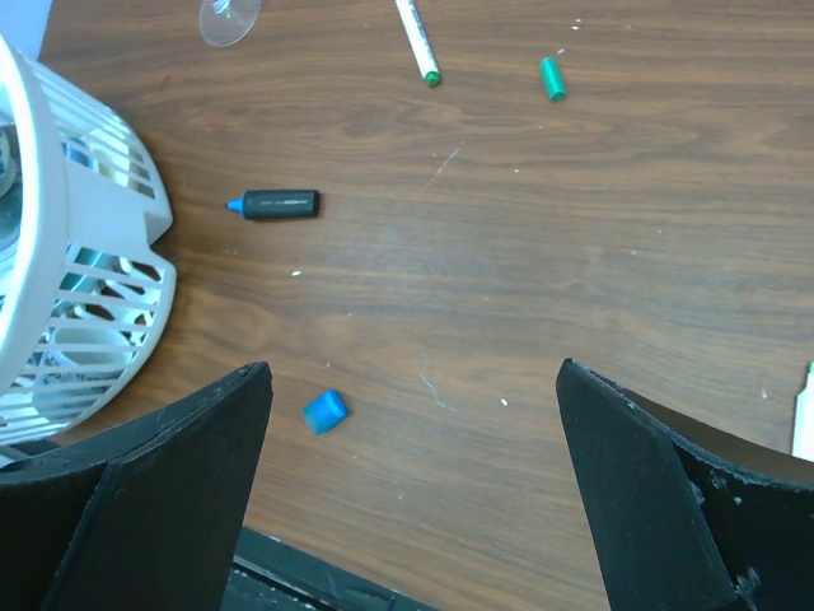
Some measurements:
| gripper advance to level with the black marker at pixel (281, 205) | 27.4 centimetres |
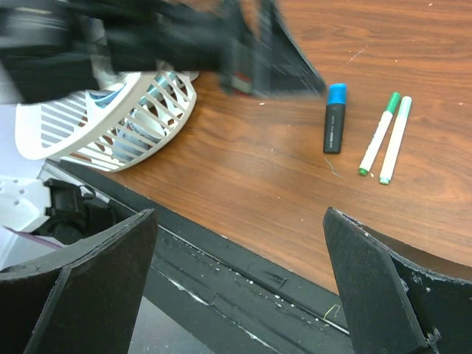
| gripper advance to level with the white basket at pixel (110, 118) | 25.0 centimetres |
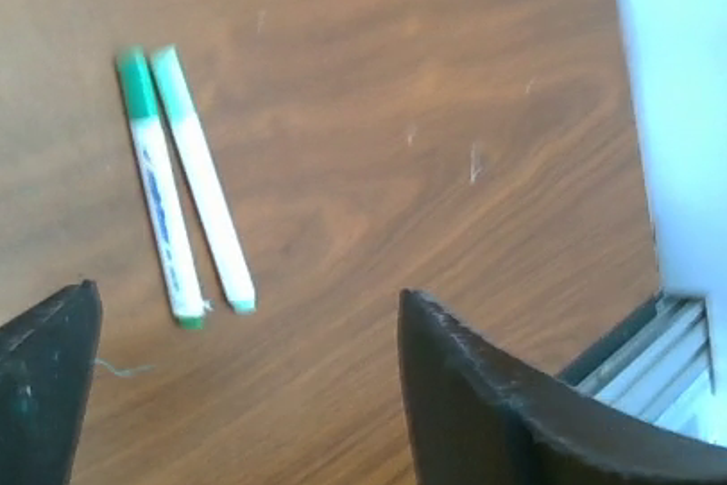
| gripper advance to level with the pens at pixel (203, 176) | 13.7 centimetres |
